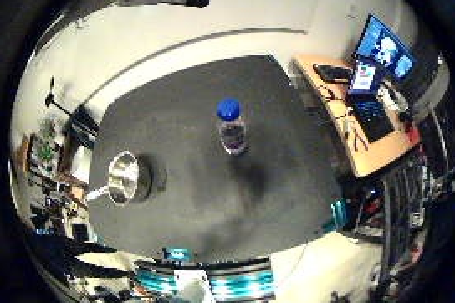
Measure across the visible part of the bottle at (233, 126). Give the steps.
True size: about 5.6 cm
Opposite edges: (218, 128), (244, 126)
Size in pixels = sqrt((244 - 218)^2 + (128 - 126)^2) = 26 px
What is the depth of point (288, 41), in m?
0.55
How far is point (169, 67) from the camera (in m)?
0.62
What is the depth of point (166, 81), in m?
0.62
